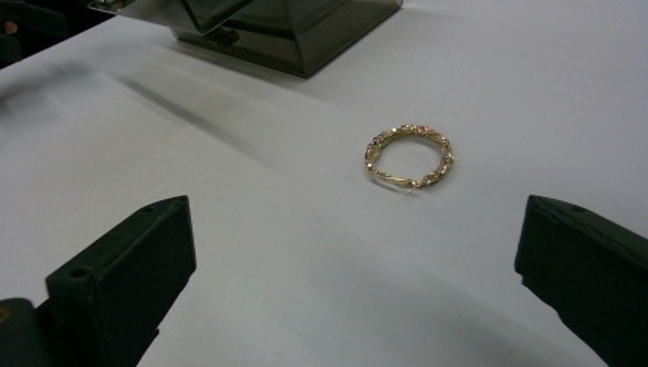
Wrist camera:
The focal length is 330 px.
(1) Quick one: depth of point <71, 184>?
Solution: 0.244 m
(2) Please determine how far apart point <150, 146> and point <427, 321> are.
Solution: 0.230 m
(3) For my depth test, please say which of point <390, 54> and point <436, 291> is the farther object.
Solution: Point <390, 54>
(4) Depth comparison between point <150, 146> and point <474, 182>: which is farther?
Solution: Point <150, 146>
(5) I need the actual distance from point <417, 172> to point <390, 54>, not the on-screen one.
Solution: 0.132 m
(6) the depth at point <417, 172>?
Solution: 0.176 m
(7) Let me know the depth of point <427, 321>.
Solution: 0.125 m
